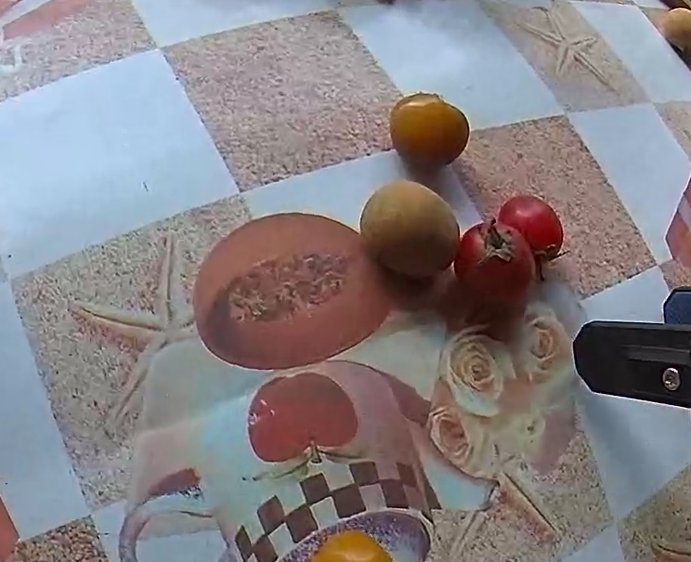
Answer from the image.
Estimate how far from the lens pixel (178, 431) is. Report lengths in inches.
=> Roughly 4.9 inches.
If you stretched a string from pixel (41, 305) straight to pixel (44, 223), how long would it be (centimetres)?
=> Roughly 2.4 centimetres.
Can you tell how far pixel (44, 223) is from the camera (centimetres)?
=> Roughly 13.7 centimetres.
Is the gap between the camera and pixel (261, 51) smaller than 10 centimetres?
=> No.
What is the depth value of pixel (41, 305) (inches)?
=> Roughly 5.0 inches.
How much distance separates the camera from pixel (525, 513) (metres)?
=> Roughly 0.139 metres.
